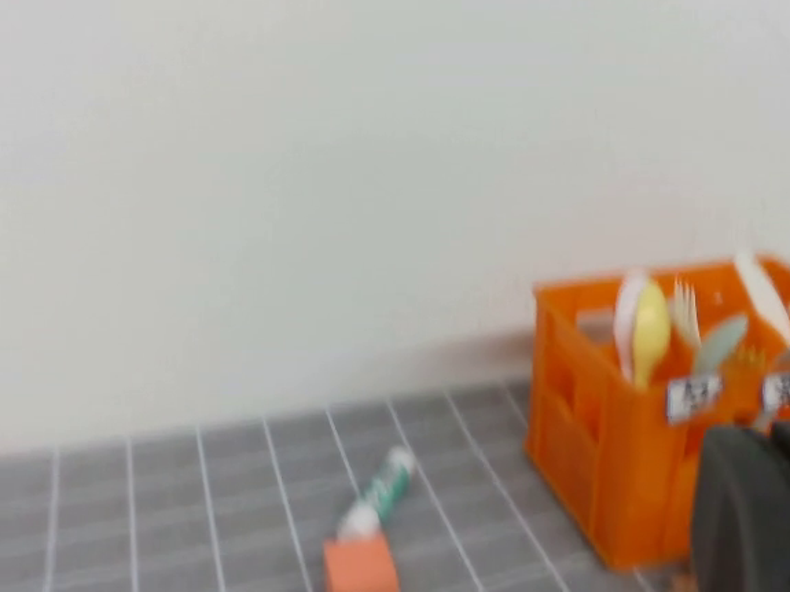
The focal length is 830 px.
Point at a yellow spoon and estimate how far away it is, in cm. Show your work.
Location: (651, 334)
Edge pixels: (634, 333), (669, 337)
Span in the image = √((669 - 634)² + (337 - 333)²) = 35 px
True span ≈ 2.3 cm
Distance from the camera = focal length · true span / span in the image = 830 · 2.3 / 35 = 54.5 cm
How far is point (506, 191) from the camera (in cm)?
65.4
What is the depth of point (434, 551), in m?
0.535
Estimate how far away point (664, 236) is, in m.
0.715
